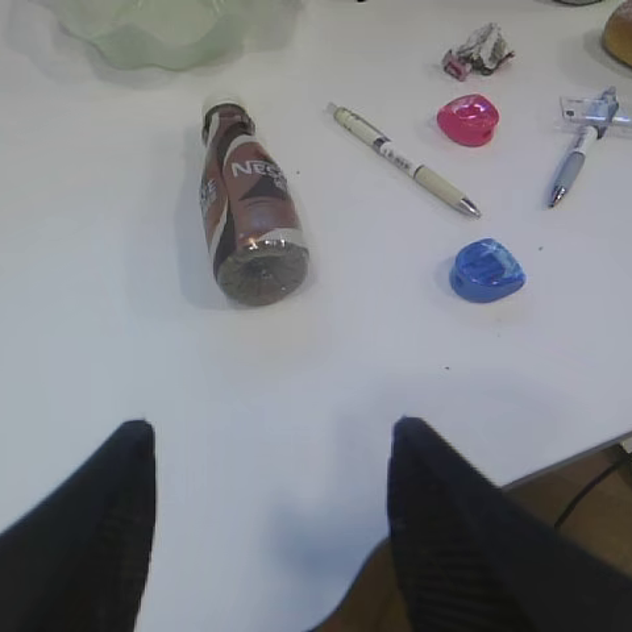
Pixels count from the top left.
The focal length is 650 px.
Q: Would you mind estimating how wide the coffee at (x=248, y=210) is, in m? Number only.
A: 0.056
